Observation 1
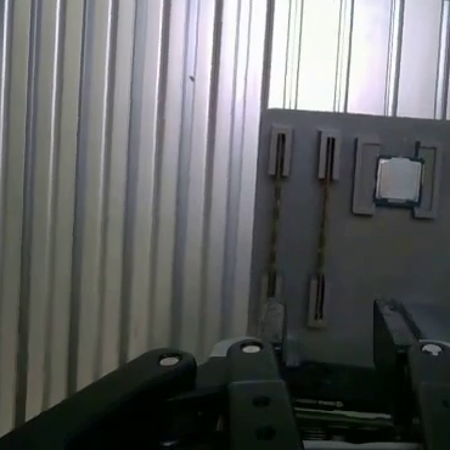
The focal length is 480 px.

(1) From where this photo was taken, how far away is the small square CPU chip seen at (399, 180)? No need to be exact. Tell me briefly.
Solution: It's 36 cm away.
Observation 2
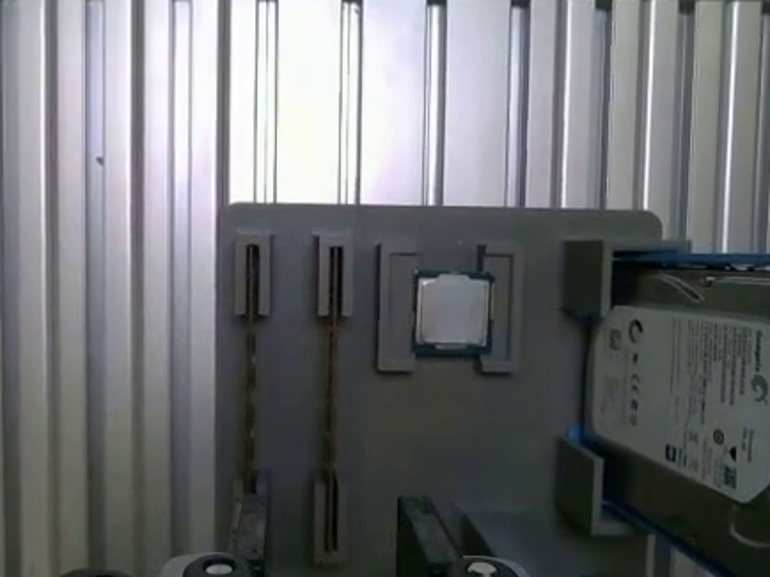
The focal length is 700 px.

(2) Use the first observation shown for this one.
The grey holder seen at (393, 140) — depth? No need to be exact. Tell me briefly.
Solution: Somewhere near 36 cm.
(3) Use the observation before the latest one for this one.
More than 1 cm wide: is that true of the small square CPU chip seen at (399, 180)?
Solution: Yes
